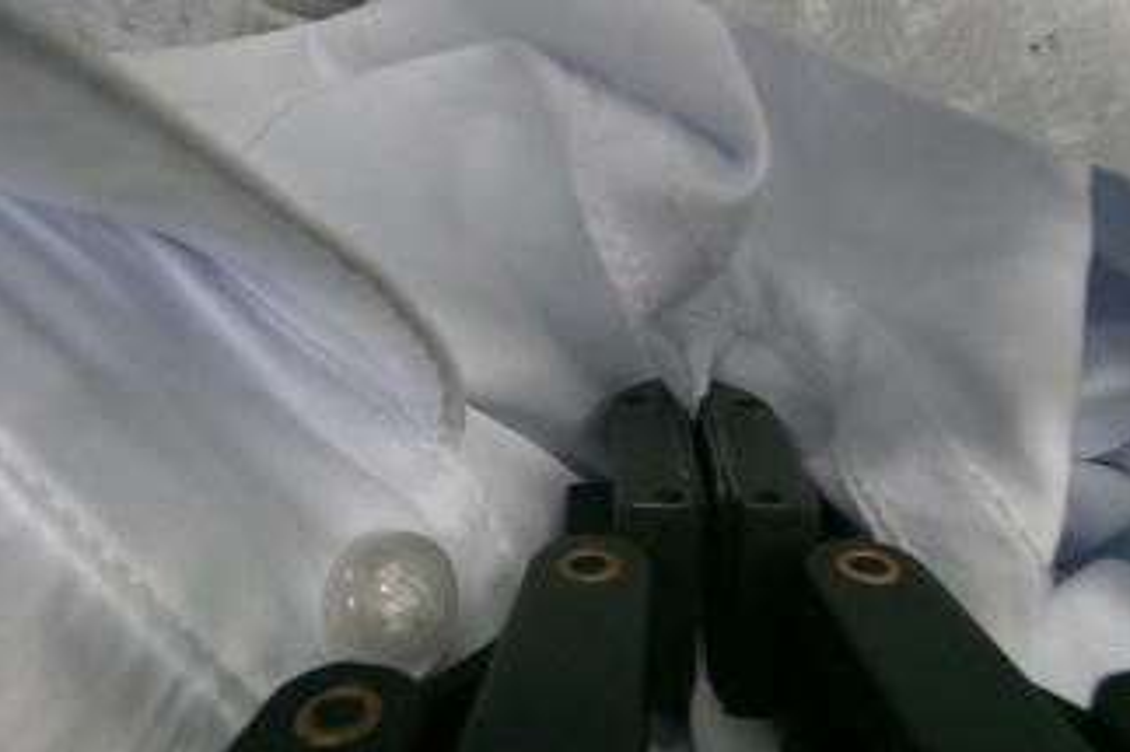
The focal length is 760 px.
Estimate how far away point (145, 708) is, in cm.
8.6
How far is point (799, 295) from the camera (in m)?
0.101
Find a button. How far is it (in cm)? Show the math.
Position in the image: (390, 596)
Opposite edges: (327, 586), (457, 614)
Size in pixels = sqrt((457 - 327)^2 + (614 - 586)^2) = 133 px
Real size: about 1.6 cm
Distance from the camera = focal length * real size / size in pixels = 760 * 1.6 / 133 = 9.1 cm
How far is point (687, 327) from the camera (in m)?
0.105
